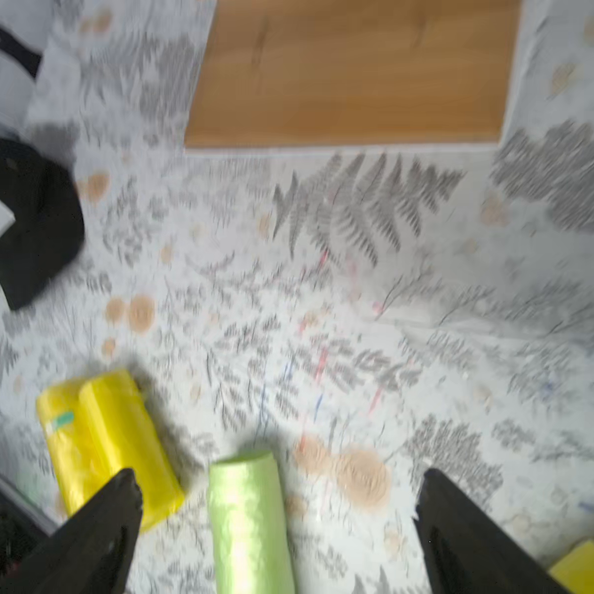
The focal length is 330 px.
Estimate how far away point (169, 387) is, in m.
0.33
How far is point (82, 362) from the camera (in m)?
0.39
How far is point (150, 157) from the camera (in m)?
0.39
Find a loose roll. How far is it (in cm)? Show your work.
Location: (250, 524)
Endpoints: (211, 528), (286, 520)
Span in the image = √((286 − 211)² + (528 − 520)²) = 75 px
True span ≈ 5.4 cm
Distance from the camera = focal length × true span / span in the image = 330 × 5.4 / 75 = 23.8 cm
